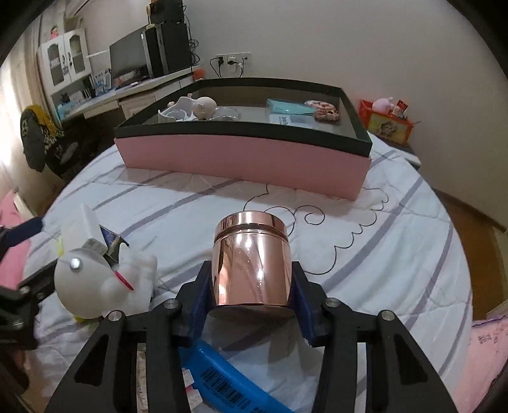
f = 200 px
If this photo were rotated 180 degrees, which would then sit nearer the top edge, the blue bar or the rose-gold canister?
The blue bar
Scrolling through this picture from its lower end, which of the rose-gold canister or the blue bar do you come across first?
The blue bar
